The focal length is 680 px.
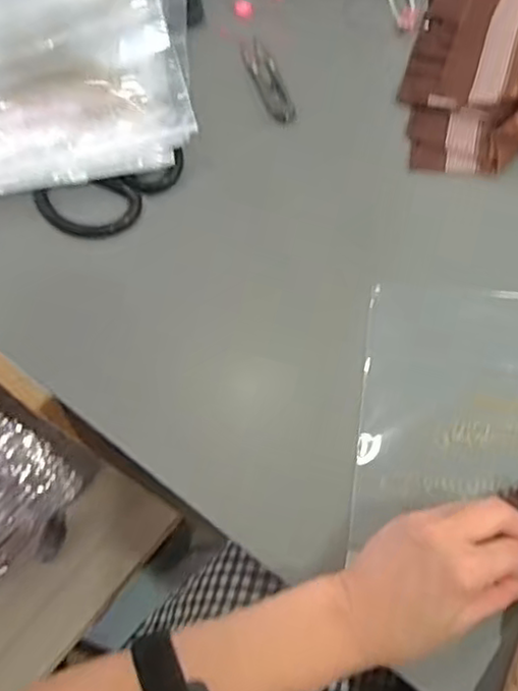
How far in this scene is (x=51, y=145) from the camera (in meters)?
0.560

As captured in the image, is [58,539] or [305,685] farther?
[58,539]

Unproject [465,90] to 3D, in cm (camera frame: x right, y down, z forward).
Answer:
(17.2, -21.1, 53.4)

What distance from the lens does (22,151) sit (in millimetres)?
562

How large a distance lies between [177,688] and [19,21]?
56.7cm

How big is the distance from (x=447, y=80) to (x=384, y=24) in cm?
9.5

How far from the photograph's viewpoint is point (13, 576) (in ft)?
2.912

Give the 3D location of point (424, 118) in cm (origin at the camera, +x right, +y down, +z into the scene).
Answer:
(14.0, -18.9, 54.5)

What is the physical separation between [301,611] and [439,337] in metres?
0.228

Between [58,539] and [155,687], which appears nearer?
[155,687]

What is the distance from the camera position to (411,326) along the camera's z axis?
504 mm

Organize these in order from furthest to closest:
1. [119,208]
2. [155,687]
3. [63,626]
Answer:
[63,626] → [119,208] → [155,687]

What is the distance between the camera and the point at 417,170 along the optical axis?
0.533 metres

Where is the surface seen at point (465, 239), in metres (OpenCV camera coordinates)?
(0.169, -0.086, 0.526)

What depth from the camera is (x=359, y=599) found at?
14.58 inches

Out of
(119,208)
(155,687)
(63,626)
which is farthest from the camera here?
(63,626)

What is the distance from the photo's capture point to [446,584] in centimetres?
35.0

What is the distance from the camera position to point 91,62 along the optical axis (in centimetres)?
60.6

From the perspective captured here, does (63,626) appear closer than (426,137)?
No

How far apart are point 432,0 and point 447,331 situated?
1.024 ft

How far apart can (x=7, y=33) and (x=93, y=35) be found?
75mm

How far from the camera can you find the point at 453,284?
525 mm

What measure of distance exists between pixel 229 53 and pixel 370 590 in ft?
1.508
